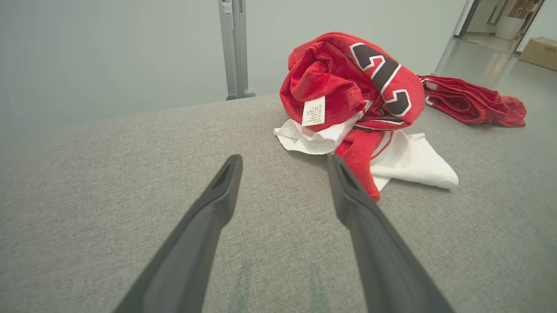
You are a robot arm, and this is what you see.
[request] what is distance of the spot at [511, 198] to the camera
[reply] About 21.8 cm.
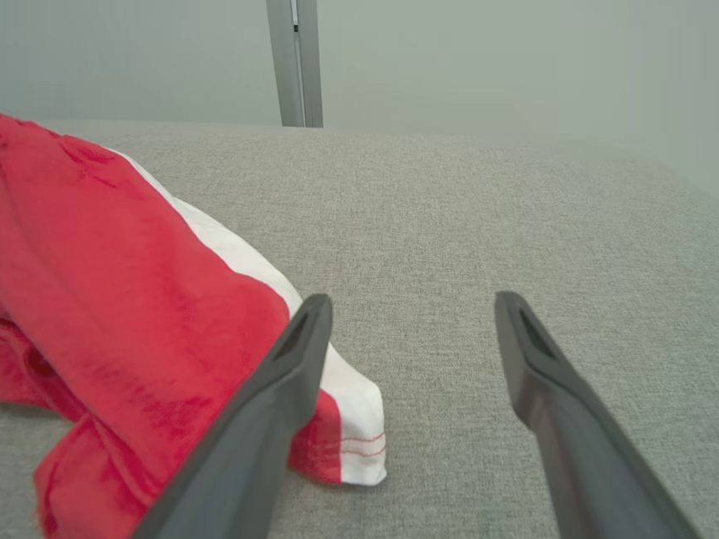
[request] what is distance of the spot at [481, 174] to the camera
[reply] About 33.8 cm.
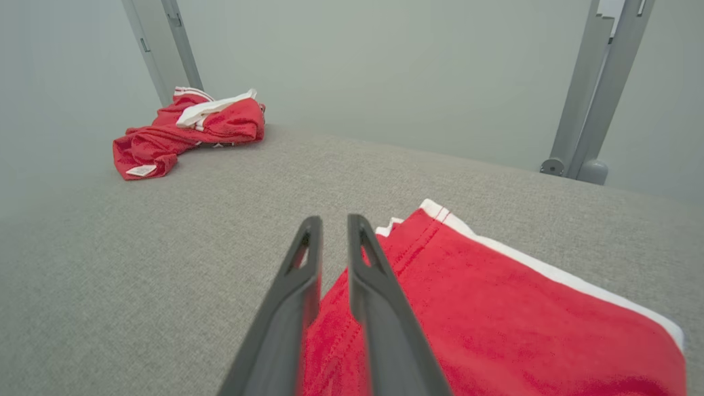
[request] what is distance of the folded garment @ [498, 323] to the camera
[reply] About 17.1 cm.
